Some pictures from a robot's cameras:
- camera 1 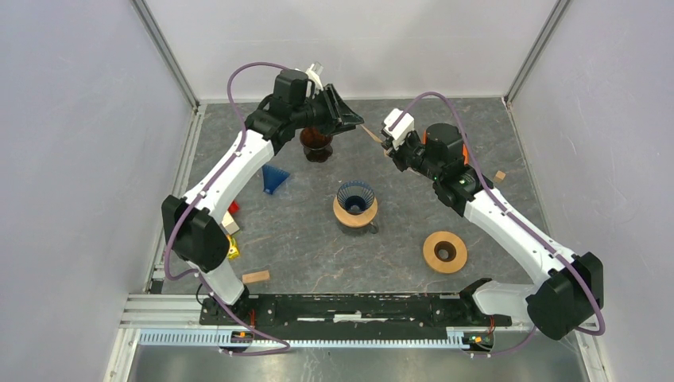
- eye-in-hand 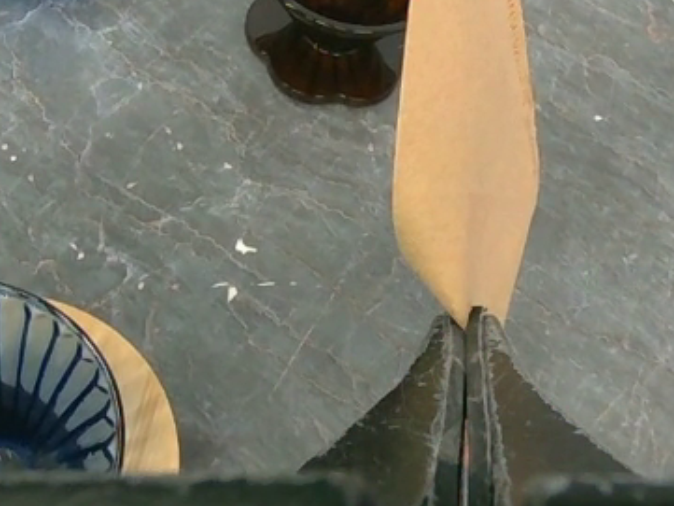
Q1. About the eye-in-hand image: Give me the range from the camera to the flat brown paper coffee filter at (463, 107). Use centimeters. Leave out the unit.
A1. 13.8

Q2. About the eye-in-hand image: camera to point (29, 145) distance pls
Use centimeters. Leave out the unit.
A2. 42.8

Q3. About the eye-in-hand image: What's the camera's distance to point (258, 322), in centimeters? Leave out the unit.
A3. 41.1

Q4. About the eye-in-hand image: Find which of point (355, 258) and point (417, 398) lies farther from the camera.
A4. point (355, 258)

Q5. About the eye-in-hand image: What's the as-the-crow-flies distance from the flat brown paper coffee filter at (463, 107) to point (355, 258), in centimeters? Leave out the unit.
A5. 29.3

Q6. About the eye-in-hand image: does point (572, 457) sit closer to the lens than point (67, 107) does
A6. yes

